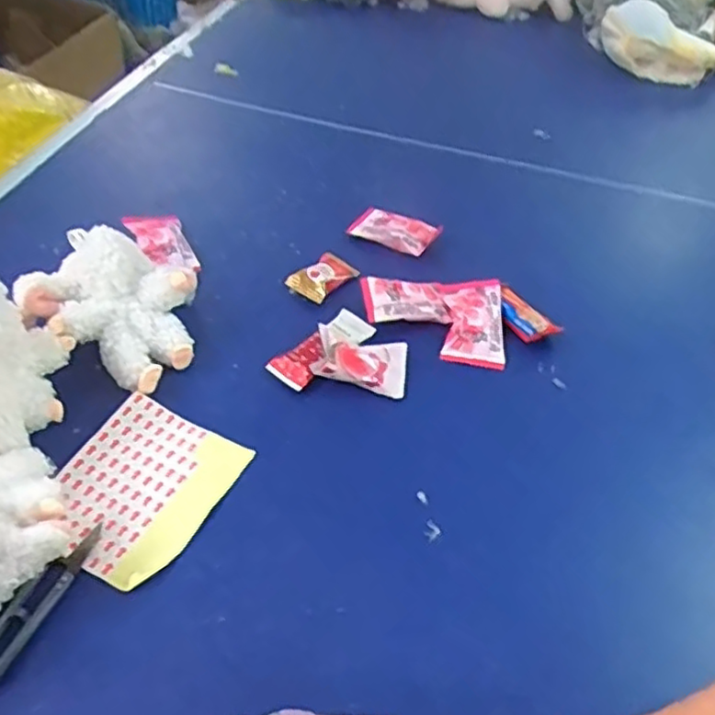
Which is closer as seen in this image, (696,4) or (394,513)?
(394,513)

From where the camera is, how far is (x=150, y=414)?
48.3 cm

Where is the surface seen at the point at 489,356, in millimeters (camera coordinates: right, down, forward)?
(106, -1, 547)

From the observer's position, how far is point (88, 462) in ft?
1.480

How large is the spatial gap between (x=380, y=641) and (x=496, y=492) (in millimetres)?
135

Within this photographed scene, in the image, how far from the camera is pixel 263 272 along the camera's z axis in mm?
618

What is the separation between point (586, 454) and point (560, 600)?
0.125 metres

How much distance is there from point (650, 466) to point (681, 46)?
0.702 metres

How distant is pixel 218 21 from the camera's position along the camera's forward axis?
96.0 centimetres

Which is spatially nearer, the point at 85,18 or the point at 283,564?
the point at 283,564

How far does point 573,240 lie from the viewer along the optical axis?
2.279 ft

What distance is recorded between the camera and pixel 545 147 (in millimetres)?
824

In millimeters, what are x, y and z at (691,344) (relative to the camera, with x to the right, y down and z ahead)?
(288, -12, 587)

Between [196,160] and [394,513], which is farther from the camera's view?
[196,160]

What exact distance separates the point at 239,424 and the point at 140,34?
1.736m

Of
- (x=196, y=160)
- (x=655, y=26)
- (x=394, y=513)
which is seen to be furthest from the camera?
(x=655, y=26)

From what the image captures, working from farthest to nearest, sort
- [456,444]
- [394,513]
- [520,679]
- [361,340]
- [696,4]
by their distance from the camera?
1. [696,4]
2. [361,340]
3. [456,444]
4. [394,513]
5. [520,679]

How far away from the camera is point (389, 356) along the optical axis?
529 millimetres

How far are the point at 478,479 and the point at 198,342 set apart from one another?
0.242 metres

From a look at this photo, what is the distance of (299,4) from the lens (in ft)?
3.424

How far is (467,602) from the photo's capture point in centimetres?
41.9

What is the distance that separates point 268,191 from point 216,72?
29.2 cm

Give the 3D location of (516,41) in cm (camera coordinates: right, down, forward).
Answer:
(24.0, -47.5, 102.2)
